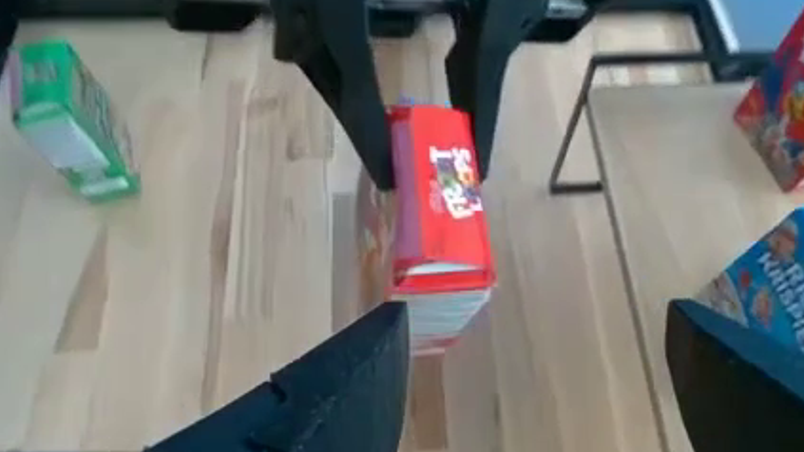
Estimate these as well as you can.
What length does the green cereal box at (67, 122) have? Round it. 5 inches
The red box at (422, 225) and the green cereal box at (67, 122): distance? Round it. 15 inches
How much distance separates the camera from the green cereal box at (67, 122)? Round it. 18 inches
